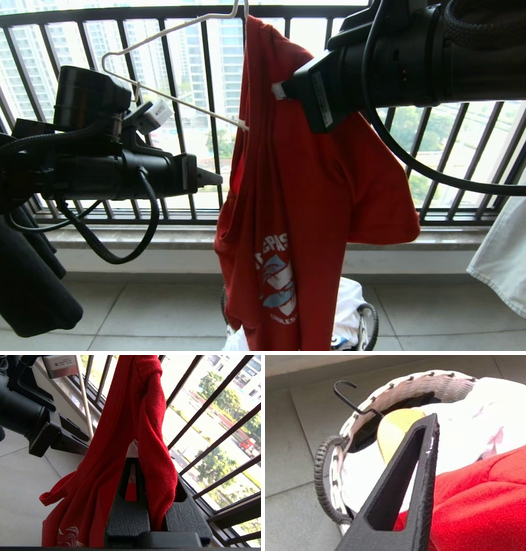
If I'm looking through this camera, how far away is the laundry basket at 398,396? 67.9 cm
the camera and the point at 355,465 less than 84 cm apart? yes
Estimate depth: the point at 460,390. 69.5 cm
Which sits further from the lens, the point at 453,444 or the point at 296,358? the point at 296,358
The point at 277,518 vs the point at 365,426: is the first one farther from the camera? yes
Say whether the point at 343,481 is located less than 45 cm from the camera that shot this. no
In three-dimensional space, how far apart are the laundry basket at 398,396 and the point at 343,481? 18.5 cm
